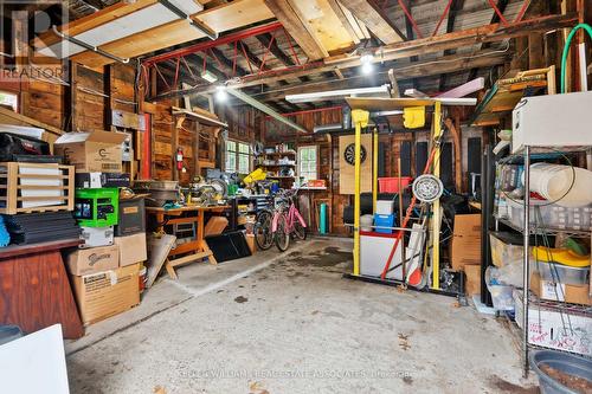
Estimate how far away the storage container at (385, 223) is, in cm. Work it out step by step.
Edges: (373, 223), (394, 223)
Physical size ≈ 28.4 cm
Size in pixels = 394 − 373 = 21 px
Focal length ≈ 270 px
Depth = focal length × physical size / size in pixels = 270 × 28.4 / 21 = 365.1 cm
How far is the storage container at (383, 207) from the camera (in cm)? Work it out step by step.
Edges: (375, 207), (394, 207)
Physical size ≈ 24.7 cm
Size in pixels = 394 − 375 = 19 px
Depth = focal length × physical size / size in pixels = 270 × 24.7 / 19 = 351.0 cm
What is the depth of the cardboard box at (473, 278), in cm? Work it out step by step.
Edges: (471, 264), (473, 295)
Physical size ≈ 35.2 cm
Size in pixels = √((473 − 471)² + (295 − 264)²) = 31 px
Depth = focal length × physical size / size in pixels = 270 × 35.2 / 31 = 306.6 cm
